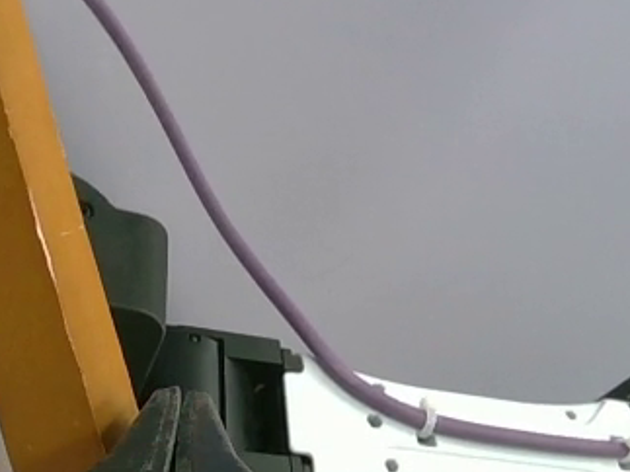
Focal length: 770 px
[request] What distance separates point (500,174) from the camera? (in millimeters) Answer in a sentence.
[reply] Point (500,174) appears at a camera distance of 699 mm.
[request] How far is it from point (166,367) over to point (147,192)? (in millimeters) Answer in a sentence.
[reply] The segment joining point (166,367) and point (147,192) has a length of 517 mm.
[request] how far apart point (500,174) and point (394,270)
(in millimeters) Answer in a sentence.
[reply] In the real scene, point (500,174) and point (394,270) are separated by 127 mm, point to point.
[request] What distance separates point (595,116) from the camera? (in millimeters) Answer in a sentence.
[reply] Seen from the camera, point (595,116) lies at a depth of 671 mm.
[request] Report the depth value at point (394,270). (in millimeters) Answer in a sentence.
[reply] Point (394,270) appears at a camera distance of 740 mm.
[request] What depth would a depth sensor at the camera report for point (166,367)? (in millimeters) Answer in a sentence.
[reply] The image puts point (166,367) at a depth of 275 mm.
